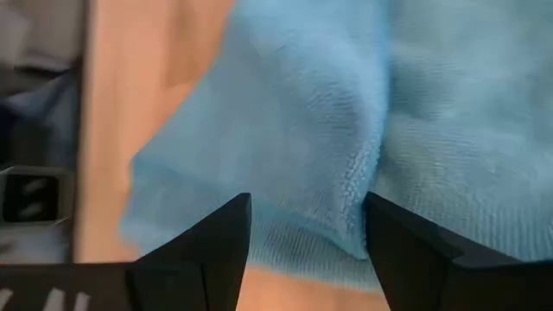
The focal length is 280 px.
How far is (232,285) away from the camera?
0.264 feet

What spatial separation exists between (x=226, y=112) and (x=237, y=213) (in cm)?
8.8

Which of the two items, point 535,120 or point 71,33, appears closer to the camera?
point 535,120

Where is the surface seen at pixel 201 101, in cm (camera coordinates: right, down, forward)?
(-4.7, -3.3, 17.0)

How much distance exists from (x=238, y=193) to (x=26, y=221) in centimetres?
17.7

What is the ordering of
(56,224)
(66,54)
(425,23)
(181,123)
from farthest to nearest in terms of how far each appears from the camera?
(66,54)
(56,224)
(181,123)
(425,23)

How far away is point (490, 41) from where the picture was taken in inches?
4.18

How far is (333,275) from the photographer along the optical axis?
0.115 m

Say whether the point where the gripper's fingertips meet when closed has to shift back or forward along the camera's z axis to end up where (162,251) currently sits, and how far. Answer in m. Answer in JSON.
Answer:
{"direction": "back", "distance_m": 0.047}

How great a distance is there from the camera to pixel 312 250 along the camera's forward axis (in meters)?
0.119

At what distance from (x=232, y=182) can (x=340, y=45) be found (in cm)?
8.6

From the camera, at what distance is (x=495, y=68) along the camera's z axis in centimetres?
10.4

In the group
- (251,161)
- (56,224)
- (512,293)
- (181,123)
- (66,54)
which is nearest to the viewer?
(512,293)

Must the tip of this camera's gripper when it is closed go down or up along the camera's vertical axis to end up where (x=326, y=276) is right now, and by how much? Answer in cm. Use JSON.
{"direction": "down", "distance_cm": 3.1}

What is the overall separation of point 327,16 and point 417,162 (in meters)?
0.081

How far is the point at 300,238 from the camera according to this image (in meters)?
0.122

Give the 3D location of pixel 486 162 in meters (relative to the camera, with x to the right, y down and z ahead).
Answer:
(0.074, 0.002, 0.099)

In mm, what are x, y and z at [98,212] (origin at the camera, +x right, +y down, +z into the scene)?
(-135, 41, 207)

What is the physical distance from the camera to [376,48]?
12.3 centimetres

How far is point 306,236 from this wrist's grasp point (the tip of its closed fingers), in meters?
0.019

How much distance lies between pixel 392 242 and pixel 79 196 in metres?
0.236

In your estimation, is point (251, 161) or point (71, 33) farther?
point (71, 33)

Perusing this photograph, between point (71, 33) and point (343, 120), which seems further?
point (71, 33)

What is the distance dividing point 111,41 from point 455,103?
0.791 feet

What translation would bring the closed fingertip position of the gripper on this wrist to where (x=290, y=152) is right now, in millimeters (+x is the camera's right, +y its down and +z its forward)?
(-5, -20, 23)

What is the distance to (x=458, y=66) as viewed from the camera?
0.109 meters

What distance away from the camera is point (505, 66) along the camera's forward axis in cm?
10.3
